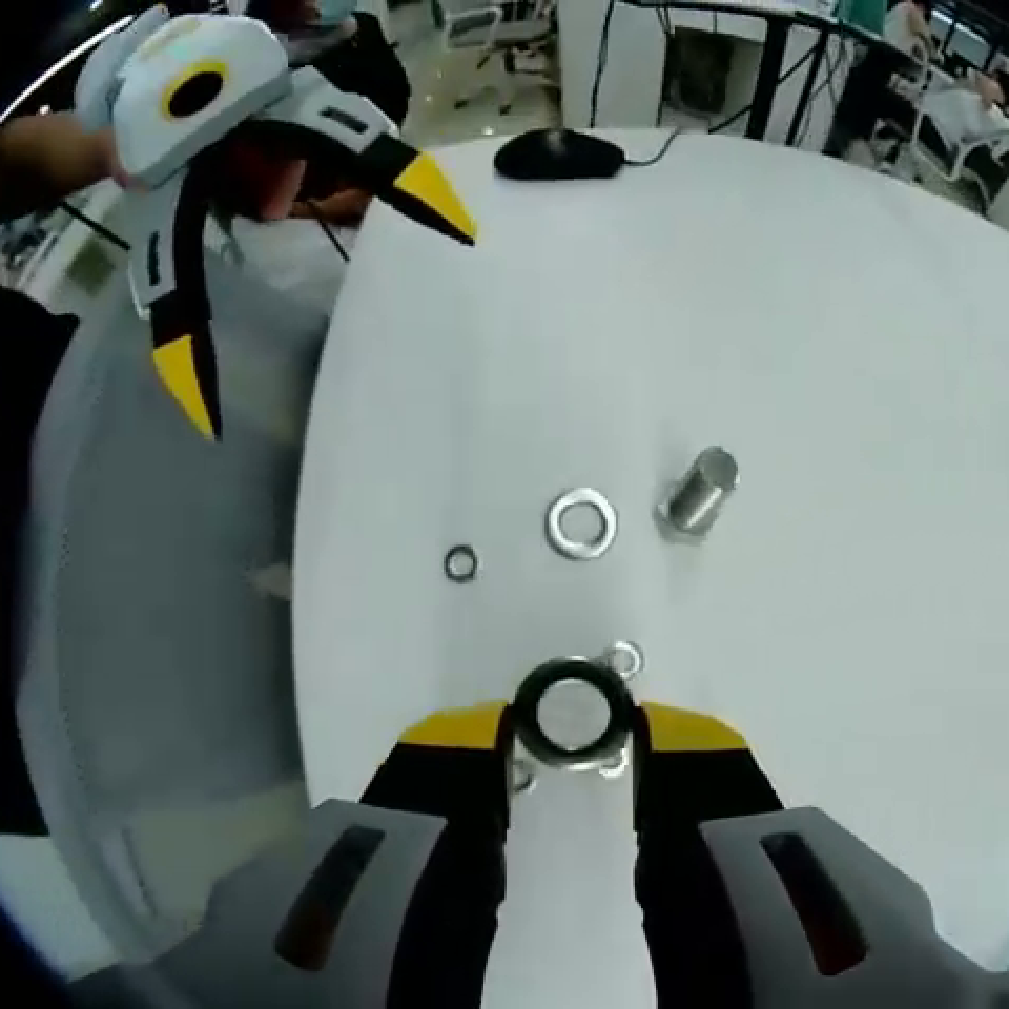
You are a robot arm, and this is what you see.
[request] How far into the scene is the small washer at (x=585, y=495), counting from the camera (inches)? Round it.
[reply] It's roughly 9 inches from the lens.
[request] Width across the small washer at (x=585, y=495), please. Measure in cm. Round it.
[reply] 3 centimeters or so.
